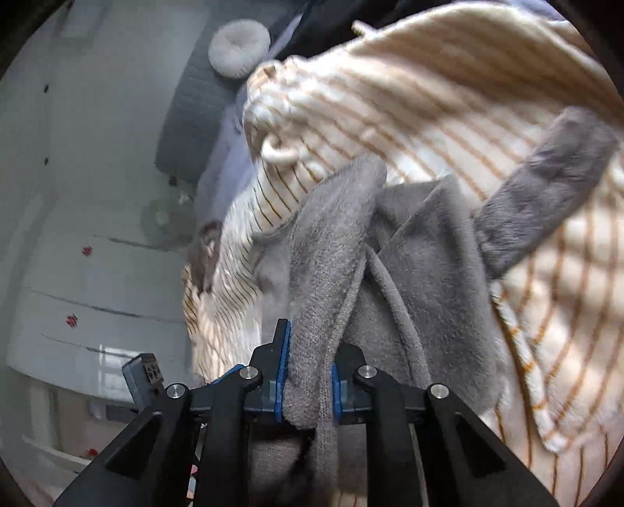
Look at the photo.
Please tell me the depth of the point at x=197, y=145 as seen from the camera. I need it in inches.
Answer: 48.4 in from the camera.
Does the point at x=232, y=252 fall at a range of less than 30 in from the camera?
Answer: Yes
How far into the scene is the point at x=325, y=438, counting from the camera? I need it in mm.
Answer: It's roughly 77 mm from the lens.
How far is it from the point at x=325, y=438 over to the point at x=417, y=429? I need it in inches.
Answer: Approximately 1.4 in.
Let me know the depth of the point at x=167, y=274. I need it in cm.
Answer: Maybe 162.8 cm.
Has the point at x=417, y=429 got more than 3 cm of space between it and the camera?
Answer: Yes
